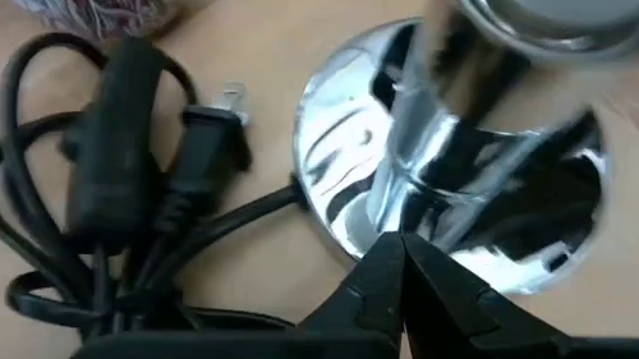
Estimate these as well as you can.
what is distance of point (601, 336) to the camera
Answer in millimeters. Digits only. 119
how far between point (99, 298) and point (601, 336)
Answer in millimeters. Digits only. 141
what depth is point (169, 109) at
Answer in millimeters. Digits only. 147
